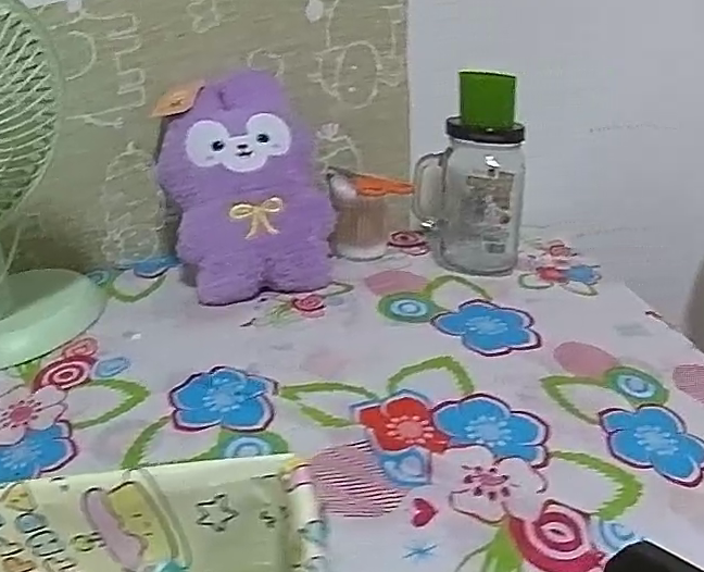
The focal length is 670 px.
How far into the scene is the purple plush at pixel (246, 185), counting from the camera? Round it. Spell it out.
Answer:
twenty-two inches
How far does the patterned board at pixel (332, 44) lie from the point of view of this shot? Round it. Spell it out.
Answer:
twenty-six inches
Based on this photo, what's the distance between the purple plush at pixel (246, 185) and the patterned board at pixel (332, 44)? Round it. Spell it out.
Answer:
eight inches
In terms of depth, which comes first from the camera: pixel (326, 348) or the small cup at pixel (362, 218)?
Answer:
pixel (326, 348)
